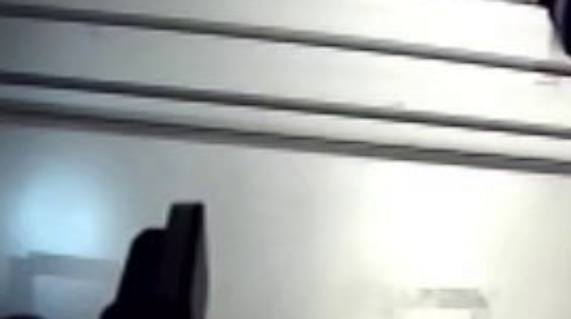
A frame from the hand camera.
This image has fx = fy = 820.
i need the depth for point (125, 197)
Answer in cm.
58.3 cm
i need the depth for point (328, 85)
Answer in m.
0.577 m
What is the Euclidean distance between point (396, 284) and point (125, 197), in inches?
8.8 in
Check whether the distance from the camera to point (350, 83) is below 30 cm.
no
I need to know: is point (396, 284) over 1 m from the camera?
no
